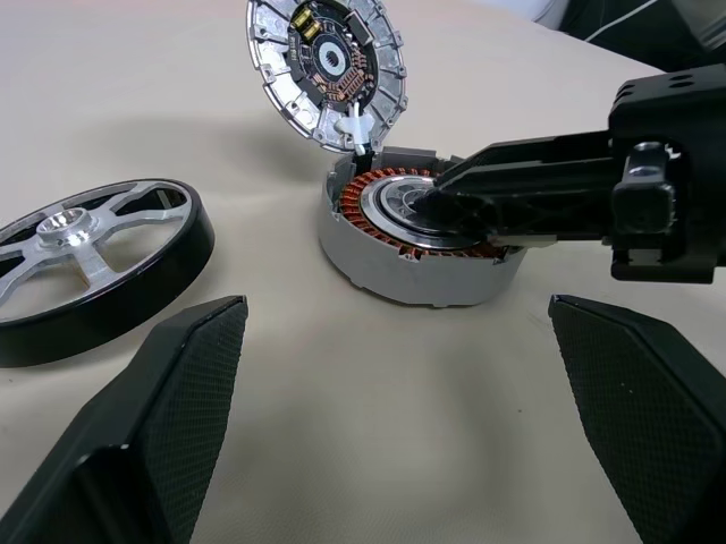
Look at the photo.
**Given the spoked rotor at <85, 266> and the spot at pixel <415, 264>, return the one closer to the camera. Reply in plain English.**
The spoked rotor at <85, 266> and the spot at pixel <415, 264> differ in depth, and the closer of them is the spoked rotor at <85, 266>.

**If you stretched a string from the spot at pixel <65, 397> straight to the spoked rotor at <85, 266>, how long would it be? I need it in millimetres. Reply in plain English.**
The Euclidean distance from the spot at pixel <65, 397> to the spoked rotor at <85, 266> measures 39 mm.

**distance camera the spot at pixel <379, 384>
I need it in millimetres. Reply in plain English.**
Relative to the camera, the spot at pixel <379, 384> sits at a depth of 147 mm.

